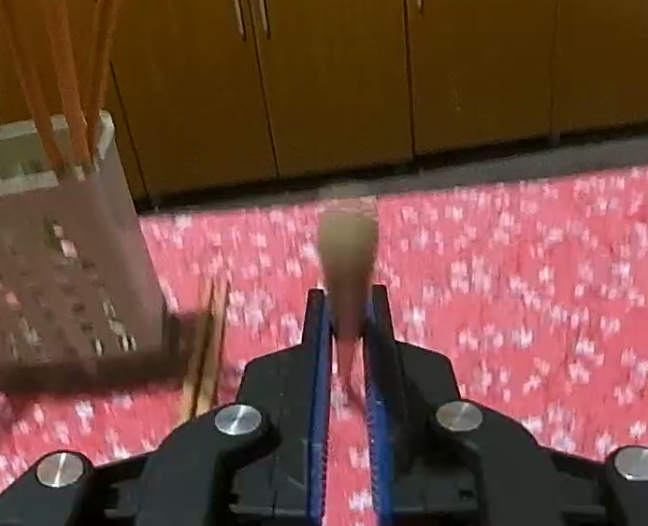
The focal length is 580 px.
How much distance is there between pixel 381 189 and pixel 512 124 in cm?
42.3

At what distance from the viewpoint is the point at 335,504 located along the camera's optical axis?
0.259 metres

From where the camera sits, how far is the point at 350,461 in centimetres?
27.8

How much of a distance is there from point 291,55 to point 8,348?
121.6 centimetres

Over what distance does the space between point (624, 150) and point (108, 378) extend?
1.685m

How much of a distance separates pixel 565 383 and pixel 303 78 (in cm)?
125.9

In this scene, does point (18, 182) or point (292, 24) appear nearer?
point (18, 182)

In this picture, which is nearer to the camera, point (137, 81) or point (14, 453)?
point (14, 453)

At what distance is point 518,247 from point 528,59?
4.065 ft

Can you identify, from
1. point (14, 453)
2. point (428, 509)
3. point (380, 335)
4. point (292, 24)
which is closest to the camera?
point (428, 509)

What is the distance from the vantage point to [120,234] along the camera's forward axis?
0.274 m

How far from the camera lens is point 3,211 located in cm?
24.2

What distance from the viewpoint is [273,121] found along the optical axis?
148.8 centimetres

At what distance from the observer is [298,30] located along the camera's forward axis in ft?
4.369

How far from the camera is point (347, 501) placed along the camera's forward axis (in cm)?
26.0

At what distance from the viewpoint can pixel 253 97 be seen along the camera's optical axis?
1.438 metres

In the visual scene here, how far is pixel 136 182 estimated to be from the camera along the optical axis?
1575mm

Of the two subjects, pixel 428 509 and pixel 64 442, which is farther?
pixel 64 442

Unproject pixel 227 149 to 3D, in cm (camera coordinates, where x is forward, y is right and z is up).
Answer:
(152.9, -26.3, 30.5)

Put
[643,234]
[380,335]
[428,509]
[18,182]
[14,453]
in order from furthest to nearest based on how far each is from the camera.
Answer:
[643,234]
[14,453]
[18,182]
[380,335]
[428,509]

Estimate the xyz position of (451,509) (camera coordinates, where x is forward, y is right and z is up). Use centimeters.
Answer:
(7.1, 1.6, -3.4)

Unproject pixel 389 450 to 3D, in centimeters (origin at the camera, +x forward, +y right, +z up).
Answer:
(8.1, 0.9, -2.8)

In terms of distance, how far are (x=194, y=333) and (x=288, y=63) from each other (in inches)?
45.82
